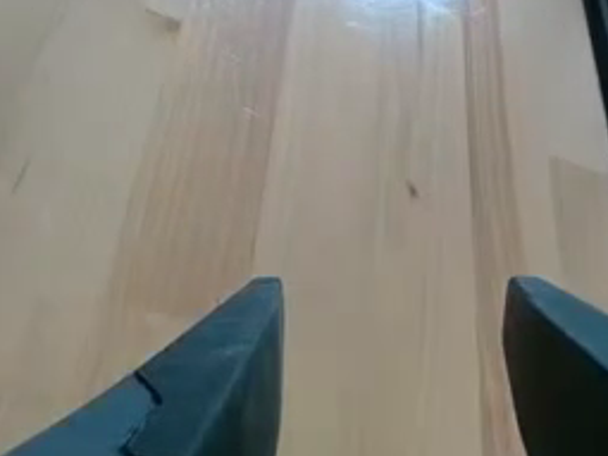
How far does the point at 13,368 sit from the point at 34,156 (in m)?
0.075

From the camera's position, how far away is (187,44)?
1.044ft

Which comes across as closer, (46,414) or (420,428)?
(46,414)

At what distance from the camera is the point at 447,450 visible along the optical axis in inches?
10.88

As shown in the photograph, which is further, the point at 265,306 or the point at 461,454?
the point at 461,454

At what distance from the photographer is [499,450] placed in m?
0.286

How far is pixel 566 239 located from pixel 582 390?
0.989ft

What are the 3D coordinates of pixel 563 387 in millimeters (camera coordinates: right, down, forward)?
(26, 16, 78)

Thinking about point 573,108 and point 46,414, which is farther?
point 573,108

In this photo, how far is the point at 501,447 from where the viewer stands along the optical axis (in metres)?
0.287

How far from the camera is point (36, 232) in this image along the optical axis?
0.250m

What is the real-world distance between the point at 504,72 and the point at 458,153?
0.075 m

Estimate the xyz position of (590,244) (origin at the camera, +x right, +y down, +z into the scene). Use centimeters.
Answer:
(13.5, 0.8, 36.5)

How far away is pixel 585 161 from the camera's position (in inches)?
15.64

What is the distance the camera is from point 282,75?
332mm

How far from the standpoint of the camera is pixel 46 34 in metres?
0.290

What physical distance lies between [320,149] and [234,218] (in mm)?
56

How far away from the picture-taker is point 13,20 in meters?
0.286

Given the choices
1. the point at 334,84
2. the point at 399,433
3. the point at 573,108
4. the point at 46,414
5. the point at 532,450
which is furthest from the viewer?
the point at 573,108

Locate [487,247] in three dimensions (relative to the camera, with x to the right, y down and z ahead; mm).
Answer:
(79, 8, 335)

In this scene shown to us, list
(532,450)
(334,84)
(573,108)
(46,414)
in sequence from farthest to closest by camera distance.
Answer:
1. (573,108)
2. (334,84)
3. (46,414)
4. (532,450)

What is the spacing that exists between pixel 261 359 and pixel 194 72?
0.245 m

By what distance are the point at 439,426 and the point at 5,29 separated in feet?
0.705
